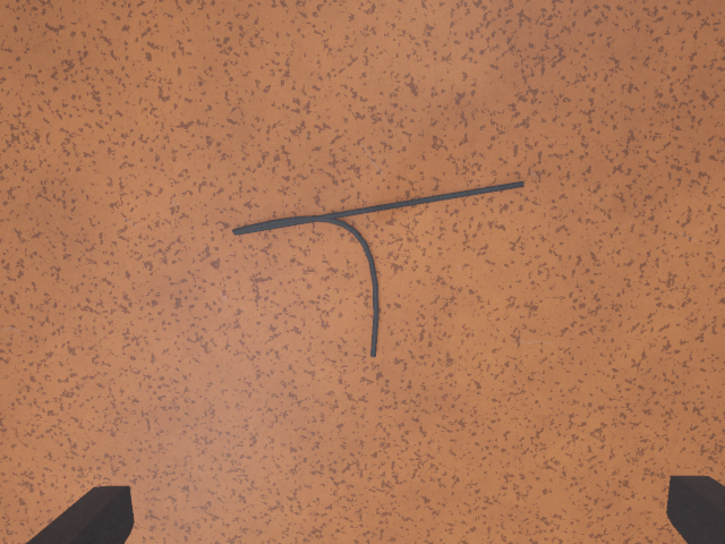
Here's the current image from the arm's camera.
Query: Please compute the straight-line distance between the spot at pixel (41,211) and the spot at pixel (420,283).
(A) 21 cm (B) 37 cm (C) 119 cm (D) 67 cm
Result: (A) 21 cm
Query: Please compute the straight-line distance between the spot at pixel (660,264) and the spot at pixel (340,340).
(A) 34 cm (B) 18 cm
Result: (B) 18 cm
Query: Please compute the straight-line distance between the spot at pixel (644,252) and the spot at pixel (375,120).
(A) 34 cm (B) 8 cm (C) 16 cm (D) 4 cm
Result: (C) 16 cm
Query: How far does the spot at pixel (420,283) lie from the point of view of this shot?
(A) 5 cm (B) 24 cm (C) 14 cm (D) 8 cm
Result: (B) 24 cm
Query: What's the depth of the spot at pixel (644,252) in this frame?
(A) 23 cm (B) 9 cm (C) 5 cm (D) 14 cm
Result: (A) 23 cm
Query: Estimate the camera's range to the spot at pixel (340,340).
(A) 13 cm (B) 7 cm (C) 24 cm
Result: (C) 24 cm
